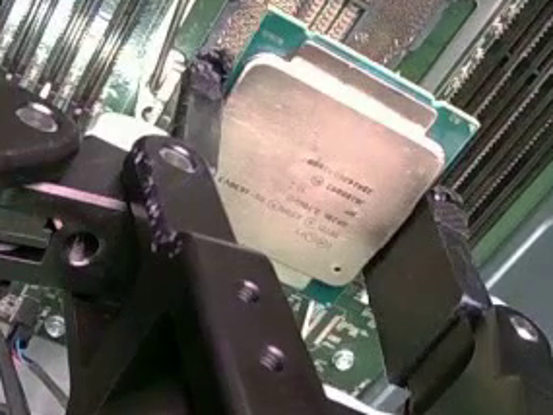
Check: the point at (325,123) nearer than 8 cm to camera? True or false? False.
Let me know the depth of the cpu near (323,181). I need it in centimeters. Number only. 15
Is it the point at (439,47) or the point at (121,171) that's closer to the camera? point at (121,171)
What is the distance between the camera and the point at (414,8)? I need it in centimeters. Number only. 21
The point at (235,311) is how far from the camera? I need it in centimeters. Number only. 8
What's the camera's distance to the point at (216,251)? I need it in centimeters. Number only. 9
